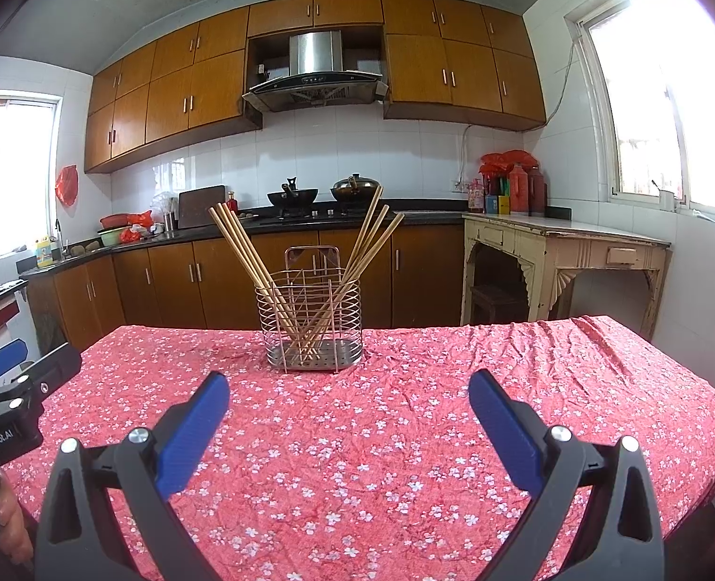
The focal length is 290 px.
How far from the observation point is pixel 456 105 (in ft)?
4.732

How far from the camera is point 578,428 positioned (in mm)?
239

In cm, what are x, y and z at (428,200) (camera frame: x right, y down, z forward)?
(50.8, -64.7, 196.9)

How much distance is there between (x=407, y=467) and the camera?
237 mm

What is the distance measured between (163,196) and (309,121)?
4.235ft

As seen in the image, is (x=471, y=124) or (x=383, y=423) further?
(x=471, y=124)

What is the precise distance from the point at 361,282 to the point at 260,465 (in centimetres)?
134.9

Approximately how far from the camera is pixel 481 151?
186.3cm

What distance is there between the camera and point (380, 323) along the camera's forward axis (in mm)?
1643

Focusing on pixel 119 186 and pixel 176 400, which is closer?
pixel 176 400

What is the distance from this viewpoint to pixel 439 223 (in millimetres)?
1465

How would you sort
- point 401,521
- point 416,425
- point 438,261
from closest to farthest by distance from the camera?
point 401,521 < point 416,425 < point 438,261

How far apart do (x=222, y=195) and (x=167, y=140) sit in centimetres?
62.4

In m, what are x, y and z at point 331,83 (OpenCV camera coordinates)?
(-0.144, -1.192, 1.361)

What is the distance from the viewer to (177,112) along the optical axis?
1.402 meters

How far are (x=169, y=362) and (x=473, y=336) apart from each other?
1.763ft

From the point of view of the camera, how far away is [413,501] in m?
0.197

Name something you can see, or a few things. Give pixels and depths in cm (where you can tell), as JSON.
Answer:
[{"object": "wire basket", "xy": [310, 323]}, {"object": "red flowered cloth", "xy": [399, 434], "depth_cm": 28.1}]
